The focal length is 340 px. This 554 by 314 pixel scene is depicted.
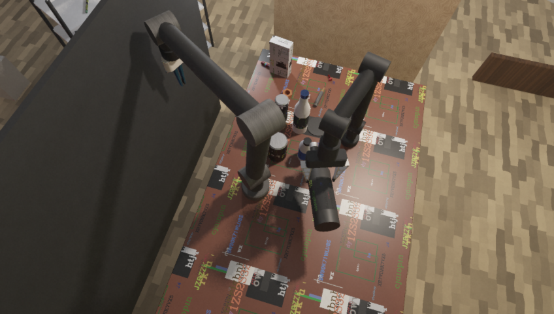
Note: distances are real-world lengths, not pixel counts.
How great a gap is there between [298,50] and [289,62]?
453 millimetres

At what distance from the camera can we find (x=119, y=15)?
3.213 feet

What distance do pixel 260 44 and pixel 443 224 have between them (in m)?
1.661

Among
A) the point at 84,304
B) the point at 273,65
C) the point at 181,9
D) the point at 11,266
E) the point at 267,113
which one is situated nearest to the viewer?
the point at 267,113

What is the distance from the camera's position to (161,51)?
1.113 metres

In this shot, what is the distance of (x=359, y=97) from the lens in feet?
2.676

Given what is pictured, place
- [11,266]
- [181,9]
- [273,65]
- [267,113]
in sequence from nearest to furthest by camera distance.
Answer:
1. [267,113]
2. [11,266]
3. [181,9]
4. [273,65]

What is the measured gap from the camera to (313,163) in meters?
0.941

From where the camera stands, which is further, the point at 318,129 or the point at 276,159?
the point at 318,129

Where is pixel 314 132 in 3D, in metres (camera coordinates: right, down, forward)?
(0.152, -0.099, 1.364)

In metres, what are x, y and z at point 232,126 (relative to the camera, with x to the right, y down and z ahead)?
(-0.180, -0.124, 1.374)

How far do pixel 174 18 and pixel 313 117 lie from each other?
0.648 m

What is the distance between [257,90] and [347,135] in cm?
44.2

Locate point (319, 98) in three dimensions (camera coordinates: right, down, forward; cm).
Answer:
(18.2, -24.8, 142.7)

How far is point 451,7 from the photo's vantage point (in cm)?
138.5

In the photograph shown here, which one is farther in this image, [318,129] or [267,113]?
[318,129]

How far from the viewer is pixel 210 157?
1.986 m

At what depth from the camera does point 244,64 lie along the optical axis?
7.591 feet

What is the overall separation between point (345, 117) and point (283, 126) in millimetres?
160

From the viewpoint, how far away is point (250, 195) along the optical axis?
3.953 ft

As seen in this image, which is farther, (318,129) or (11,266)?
(318,129)

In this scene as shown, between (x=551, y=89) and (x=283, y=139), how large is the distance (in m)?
2.023

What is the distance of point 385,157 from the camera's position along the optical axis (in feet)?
4.343
